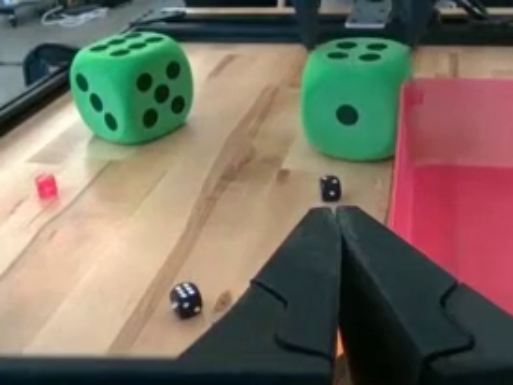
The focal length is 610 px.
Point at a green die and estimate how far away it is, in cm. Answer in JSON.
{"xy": [129, 73], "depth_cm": 49.8}
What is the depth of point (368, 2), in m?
0.787
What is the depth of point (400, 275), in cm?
7.6
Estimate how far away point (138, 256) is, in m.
0.380
